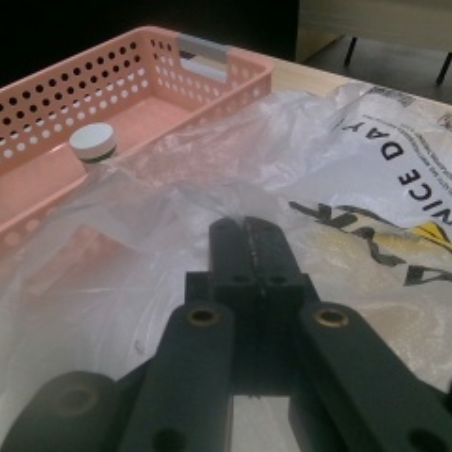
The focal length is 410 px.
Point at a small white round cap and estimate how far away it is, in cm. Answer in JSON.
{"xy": [93, 140], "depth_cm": 35.4}
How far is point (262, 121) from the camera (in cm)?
31.3
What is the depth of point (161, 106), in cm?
49.3
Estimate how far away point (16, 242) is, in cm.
26.6
